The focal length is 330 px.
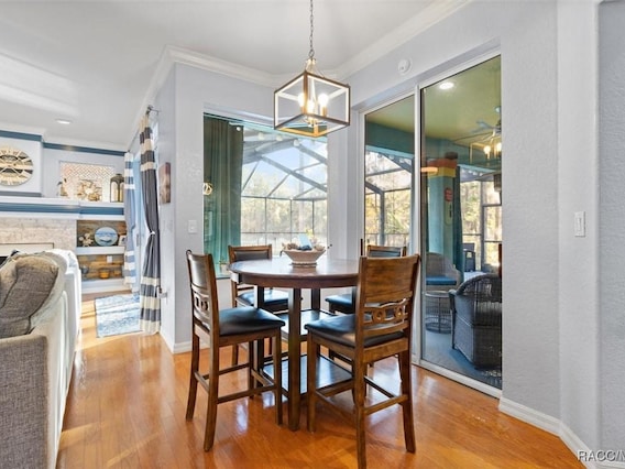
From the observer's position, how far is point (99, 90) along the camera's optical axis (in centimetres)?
396

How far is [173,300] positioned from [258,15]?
8.44ft

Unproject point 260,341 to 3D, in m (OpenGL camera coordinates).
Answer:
(-0.33, -0.68, -2.09)

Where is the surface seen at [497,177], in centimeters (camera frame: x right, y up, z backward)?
(126, 39, -227)

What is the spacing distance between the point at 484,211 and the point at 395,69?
1453 mm

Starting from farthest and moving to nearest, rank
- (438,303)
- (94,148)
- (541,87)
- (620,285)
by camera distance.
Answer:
(94,148)
(438,303)
(541,87)
(620,285)

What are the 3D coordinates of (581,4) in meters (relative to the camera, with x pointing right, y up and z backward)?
(1.30, 1.11, -1.62)

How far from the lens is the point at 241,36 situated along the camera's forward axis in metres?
2.86

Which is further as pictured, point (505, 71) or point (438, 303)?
point (438, 303)

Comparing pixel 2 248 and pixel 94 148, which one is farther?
pixel 94 148

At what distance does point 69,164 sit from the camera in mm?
5983

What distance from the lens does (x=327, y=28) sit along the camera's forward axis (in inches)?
108

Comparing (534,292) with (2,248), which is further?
(2,248)

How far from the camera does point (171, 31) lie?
278 cm

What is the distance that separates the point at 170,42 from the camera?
9.64 feet

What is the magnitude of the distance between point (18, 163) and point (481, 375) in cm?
692

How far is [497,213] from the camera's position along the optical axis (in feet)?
7.46

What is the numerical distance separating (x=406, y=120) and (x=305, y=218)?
1.65 metres

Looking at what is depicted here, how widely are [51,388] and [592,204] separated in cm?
243

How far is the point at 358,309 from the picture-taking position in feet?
4.98

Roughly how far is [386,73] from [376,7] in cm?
58

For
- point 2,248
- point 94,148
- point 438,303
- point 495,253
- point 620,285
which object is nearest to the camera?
point 620,285

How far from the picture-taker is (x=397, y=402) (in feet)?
5.25
